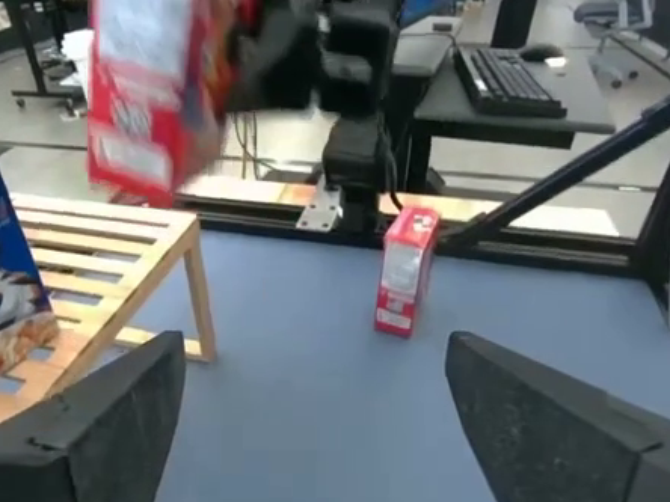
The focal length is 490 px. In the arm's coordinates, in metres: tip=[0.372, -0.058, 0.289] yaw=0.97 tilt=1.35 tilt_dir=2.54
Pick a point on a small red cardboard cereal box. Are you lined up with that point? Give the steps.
Small red cardboard cereal box: at (408, 241)
Where the gripper would land if lowered straight down: below the image
Error right in the image ≈ 0.117 m
Error up in the image ≈ 0.329 m
Image right, in the arm's axes = (cos(yaw), sin(yaw)) = (cos(0.97), sin(0.97)) = (0.565, 0.825)
Image up, in the arm's axes = (-sin(yaw), cos(yaw)) = (-0.825, 0.565)
Move = error right × image right + error up × image up = 0.117 × (0.565, 0.825) + 0.329 × (-0.825, 0.565) = (-0.205, 0.282) m
Target = tip + move = (0.372, -0.058) + (-0.205, 0.282) = (0.167, 0.224) m
Distance to move = √((-0.205)² + 0.282²) = 0.349 m
Lined up (within 0.02 m)? 0.349 ≥ 0.02, so no
